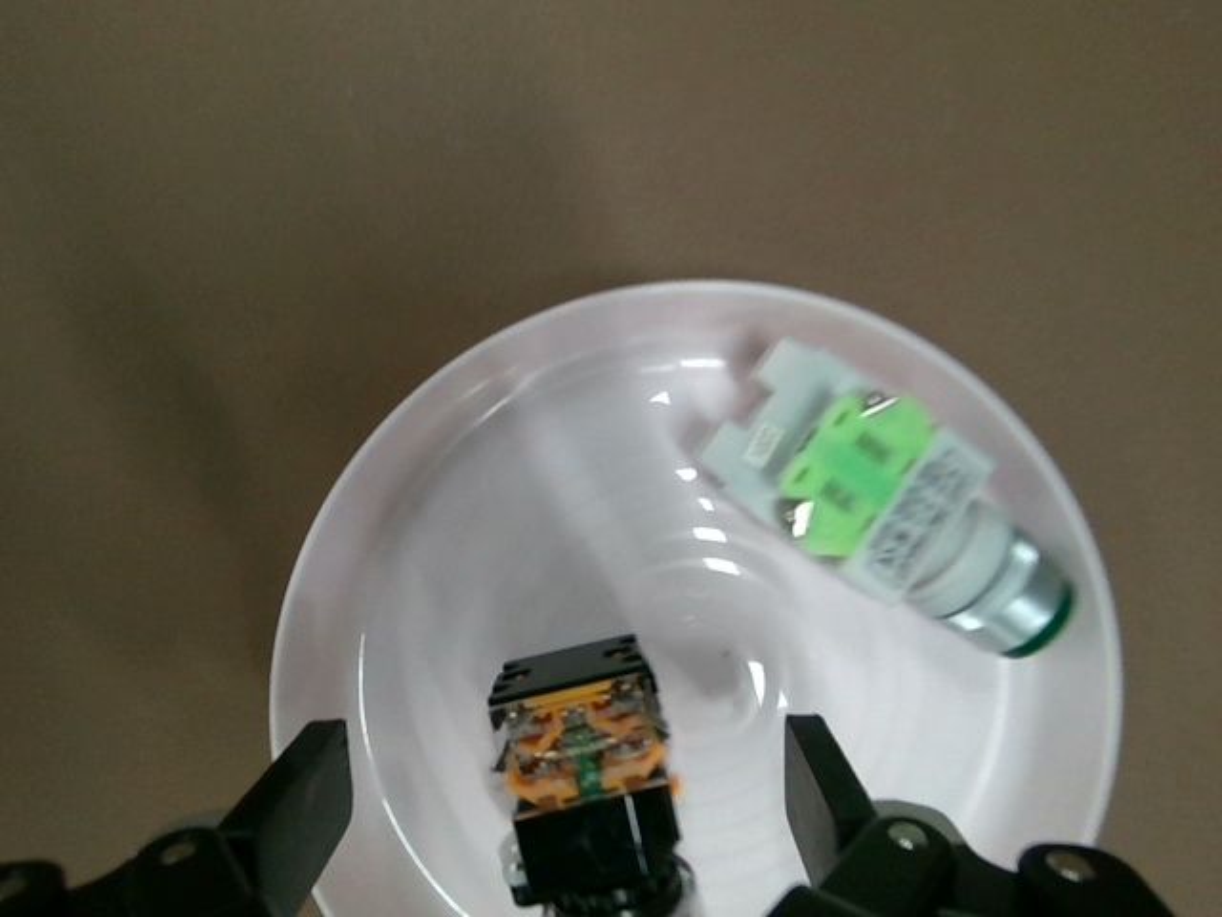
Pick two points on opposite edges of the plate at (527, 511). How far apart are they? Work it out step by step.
Real size ≈ 17.7 cm
Edges: (285, 598), (1110, 598)
Apparent size = 1110 - 285 = 825 px
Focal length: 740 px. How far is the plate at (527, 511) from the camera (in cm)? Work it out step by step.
Distance = focal length * real size / apparent size = 740 * 17.7 / 825 = 15.9 cm
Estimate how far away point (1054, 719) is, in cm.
16.7
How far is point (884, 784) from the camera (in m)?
0.173
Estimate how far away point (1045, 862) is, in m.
0.096
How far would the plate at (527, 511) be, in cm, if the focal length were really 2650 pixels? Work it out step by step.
Distance = focal length * real size / apparent size = 2650 * 17.7 / 825 = 56.9 cm
